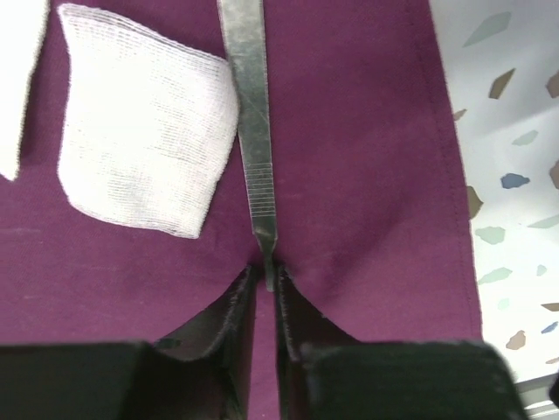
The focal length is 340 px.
From the camera's point of view, which is nearer: point (379, 306) or point (533, 162)?
Looks like point (533, 162).
How far is point (259, 367) from me, looking through this camera in inches?
Estimated at 7.5 inches.
how far away is point (533, 162) from point (259, 367)
I need it in inches.
approx 6.5 inches
When you look at this picture and think about how far things are from the camera, which would you say is nearer, point (168, 84) or point (455, 134)?
Point (168, 84) is nearer.
How far is point (359, 136) away from point (379, 306) in inches?
It's about 3.6 inches.
Tell me the distance between point (455, 134) and point (168, 84). I need it in inches.
~3.7 inches
